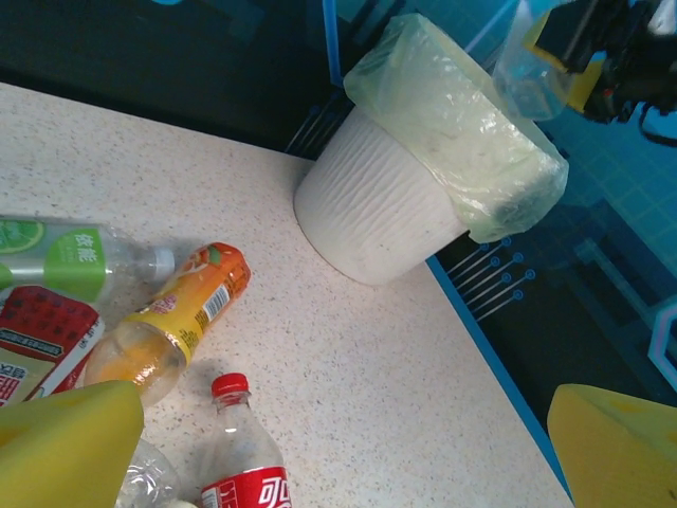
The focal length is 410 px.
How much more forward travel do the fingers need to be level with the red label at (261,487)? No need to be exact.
~11 centimetres
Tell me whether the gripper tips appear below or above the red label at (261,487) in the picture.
above
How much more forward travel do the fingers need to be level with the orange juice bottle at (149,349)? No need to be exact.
~17 centimetres
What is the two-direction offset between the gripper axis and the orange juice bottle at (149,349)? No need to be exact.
left 14 centimetres, then down 13 centimetres
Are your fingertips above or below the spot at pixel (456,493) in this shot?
above
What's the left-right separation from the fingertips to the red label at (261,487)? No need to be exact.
left 6 centimetres
